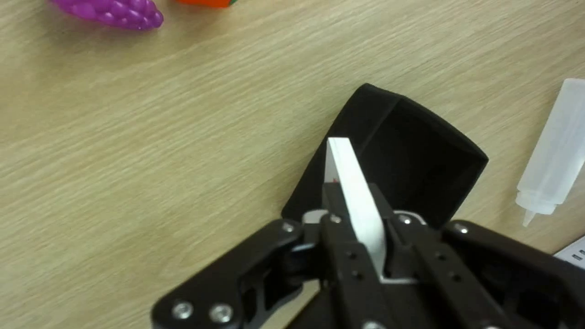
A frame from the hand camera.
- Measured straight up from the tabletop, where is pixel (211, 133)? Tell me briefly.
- It's 0.0 inches up.
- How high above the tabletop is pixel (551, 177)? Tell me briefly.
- It's 1.5 inches up.
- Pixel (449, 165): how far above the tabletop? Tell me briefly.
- It's 1.4 inches up.
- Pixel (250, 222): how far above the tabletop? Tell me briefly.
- It's 0.0 inches up.
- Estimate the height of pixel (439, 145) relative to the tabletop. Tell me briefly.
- Its height is 0.7 inches.
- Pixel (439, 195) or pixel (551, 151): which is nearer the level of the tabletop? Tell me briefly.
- Pixel (551, 151) is lower.
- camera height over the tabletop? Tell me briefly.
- The camera is at 11.9 inches.
